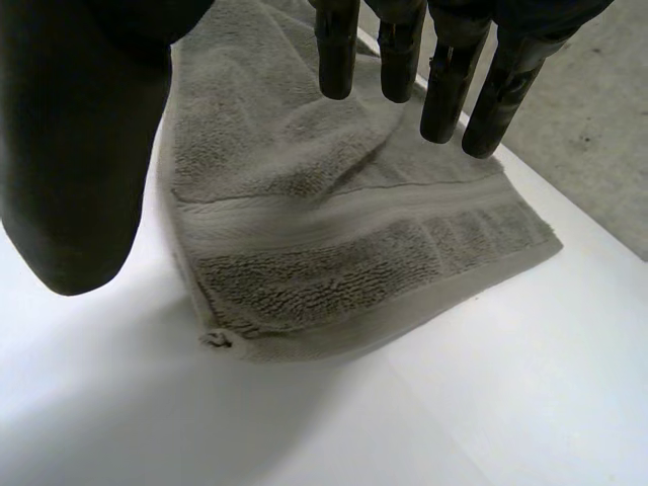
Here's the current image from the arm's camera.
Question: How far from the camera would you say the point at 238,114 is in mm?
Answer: It's roughly 262 mm from the lens.

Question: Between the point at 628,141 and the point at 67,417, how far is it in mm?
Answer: Around 676 mm.

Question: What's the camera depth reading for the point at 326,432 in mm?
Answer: Somewhere near 156 mm.

